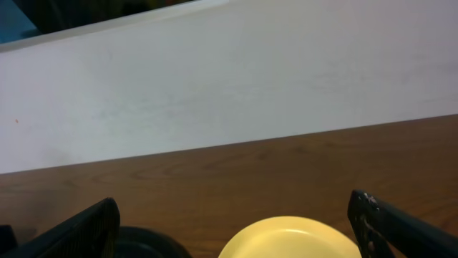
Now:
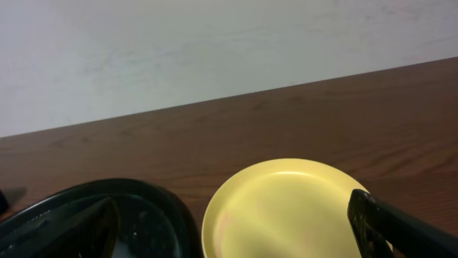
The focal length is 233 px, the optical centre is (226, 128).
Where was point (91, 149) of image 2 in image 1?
[101, 191]
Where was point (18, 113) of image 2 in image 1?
[32, 150]
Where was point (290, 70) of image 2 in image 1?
[292, 121]
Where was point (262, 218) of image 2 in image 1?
out of view
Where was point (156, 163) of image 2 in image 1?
[164, 210]
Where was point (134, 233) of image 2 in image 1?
out of view
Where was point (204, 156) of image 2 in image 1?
[210, 206]
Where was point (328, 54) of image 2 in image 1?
[327, 108]
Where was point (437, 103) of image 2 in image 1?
[430, 163]
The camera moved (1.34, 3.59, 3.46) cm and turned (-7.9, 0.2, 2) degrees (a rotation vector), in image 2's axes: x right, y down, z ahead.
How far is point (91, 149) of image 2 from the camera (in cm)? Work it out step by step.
In image 1: (101, 191)
Lens distortion: small
Corrected for the turn = (101, 191) rotated by (7.9, -0.2, -2) degrees = (105, 162)
Disparity in x = 105 - 91 = 14 px
Pixels from centre = 105 - 226 = -121 px
Depth = (focal length * move right - pixels from centre * move ahead) / disparity = (233 * 1.34 - (-121) * 3.46) / 14 = (312.22 - (-418.66)) / 14 = 730.88 / 14 = 52.2 cm
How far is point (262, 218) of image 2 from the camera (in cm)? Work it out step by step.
In image 1: out of view, so can't triangulate
Depth: about 27.9 cm
